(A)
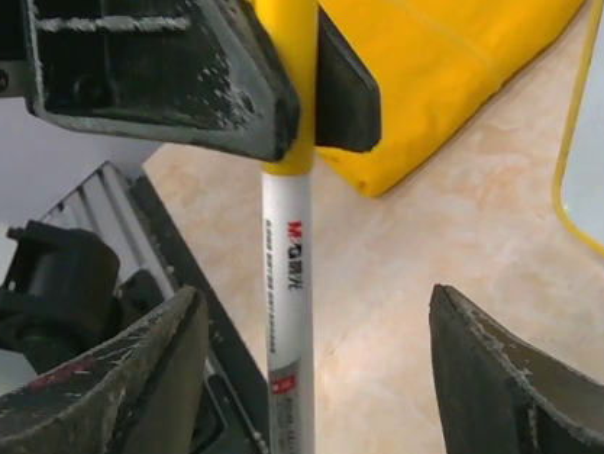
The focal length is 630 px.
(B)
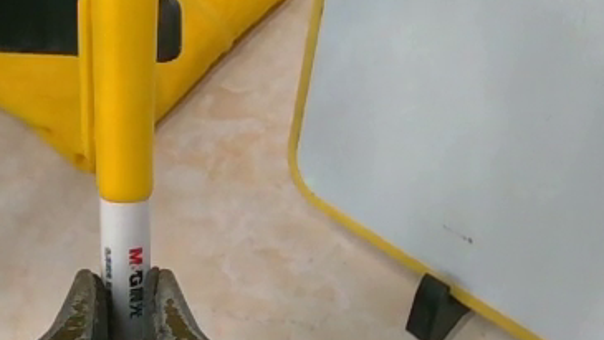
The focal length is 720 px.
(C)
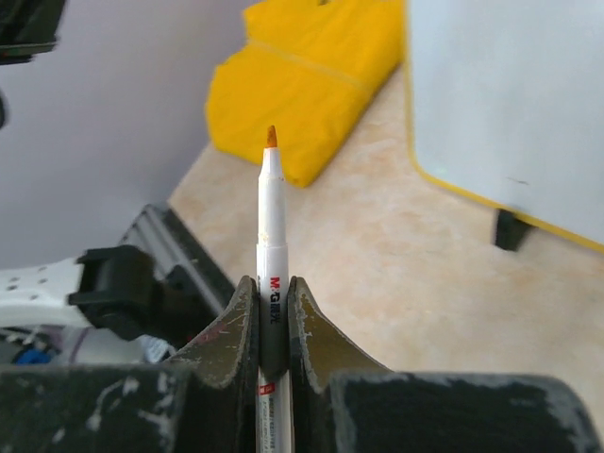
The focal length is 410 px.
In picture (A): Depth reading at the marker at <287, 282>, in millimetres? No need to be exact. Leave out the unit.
126
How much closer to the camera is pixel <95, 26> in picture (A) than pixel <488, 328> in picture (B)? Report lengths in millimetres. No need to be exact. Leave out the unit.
206
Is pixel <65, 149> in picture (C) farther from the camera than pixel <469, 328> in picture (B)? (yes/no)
yes
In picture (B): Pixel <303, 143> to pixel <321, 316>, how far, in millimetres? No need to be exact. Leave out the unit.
90
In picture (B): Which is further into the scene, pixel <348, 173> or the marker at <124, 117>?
pixel <348, 173>
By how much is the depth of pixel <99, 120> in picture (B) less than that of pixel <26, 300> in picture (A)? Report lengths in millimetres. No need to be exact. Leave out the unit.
268
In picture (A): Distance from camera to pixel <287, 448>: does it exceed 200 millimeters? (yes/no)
no
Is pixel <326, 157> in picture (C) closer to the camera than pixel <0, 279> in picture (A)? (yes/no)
no
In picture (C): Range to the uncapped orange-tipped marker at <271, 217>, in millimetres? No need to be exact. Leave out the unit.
121
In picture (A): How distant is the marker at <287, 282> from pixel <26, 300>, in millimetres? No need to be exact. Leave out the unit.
318
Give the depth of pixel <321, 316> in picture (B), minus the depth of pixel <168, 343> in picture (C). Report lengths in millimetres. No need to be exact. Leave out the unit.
-127
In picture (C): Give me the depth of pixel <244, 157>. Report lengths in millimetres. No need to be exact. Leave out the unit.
582
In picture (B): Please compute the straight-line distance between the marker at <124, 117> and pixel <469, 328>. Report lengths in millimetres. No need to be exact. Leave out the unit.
268
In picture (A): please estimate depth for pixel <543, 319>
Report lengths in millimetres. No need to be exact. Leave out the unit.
366
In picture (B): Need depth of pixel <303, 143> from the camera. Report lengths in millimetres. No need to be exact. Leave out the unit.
387
